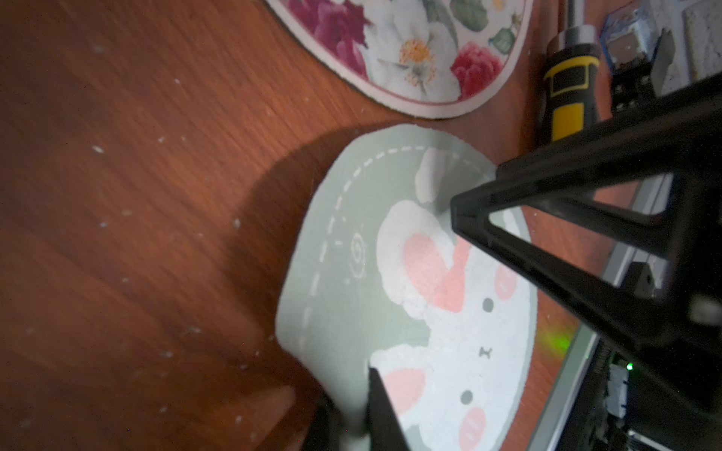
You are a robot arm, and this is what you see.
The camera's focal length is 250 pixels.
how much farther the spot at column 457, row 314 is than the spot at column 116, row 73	5.3 cm
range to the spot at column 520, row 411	16.1 cm
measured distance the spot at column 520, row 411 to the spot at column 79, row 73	24.7 cm
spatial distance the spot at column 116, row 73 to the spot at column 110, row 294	5.5 cm
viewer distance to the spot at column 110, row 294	6.8 cm
